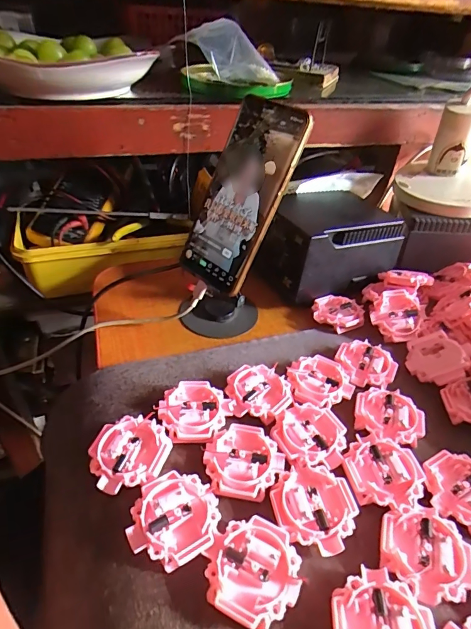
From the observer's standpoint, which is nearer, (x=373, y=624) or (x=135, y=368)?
(x=373, y=624)

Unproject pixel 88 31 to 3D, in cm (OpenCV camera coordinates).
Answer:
(-16.1, -31.0, 43.9)

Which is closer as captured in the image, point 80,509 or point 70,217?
point 80,509

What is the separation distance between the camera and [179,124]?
0.429 m

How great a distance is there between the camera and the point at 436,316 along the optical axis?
41.3 centimetres

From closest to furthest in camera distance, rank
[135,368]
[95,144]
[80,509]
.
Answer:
[80,509] → [135,368] → [95,144]

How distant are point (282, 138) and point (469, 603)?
13.42 inches

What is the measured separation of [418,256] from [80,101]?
408 mm

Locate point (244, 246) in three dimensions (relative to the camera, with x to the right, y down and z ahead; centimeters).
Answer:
(0.8, -6.0, 35.3)

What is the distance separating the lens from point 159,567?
0.232 metres

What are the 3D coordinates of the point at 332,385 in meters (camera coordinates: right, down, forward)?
(0.082, 0.060, 0.337)

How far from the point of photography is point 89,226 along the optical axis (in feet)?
1.760

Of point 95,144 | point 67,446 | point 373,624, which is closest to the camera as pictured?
point 373,624

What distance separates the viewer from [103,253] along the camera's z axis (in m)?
0.507

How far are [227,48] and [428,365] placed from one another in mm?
411

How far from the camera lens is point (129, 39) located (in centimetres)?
53.0

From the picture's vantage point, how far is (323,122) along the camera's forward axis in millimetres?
479

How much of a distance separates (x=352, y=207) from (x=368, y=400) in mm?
333

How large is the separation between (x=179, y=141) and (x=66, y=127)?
0.116 m

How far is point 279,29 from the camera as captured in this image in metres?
0.775

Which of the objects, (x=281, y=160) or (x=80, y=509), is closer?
(x=80, y=509)

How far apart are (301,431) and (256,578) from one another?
10.3 centimetres

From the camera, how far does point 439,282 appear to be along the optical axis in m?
0.452
